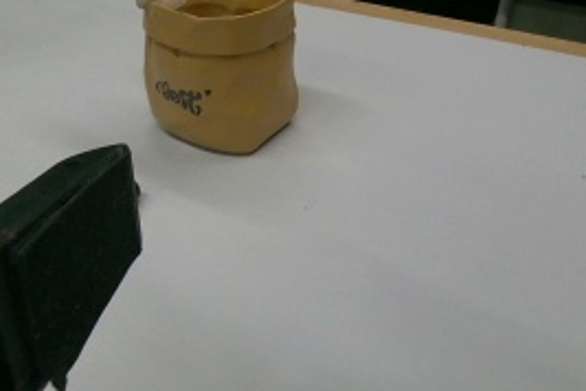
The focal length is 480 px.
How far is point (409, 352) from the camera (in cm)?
16.2
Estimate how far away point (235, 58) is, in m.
0.225
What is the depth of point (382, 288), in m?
0.185
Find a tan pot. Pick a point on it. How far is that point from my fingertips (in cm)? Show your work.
Where the fingertips would meet: pixel (361, 170), depth ≈ 11.2 cm
Tan pot: pixel (220, 77), depth ≈ 22.9 cm
Ahead = object depth - fingertip depth = 22.9 - 11.2 = 11.7 cm
Right of the fingertips ≈ -5.8 cm
Down from the fingertips ≈ -3.7 cm
Straight-line distance = √(ahead² + right² + down²) = √(11.7² + (-5.8)² + (-3.7)²) = 13.6 cm
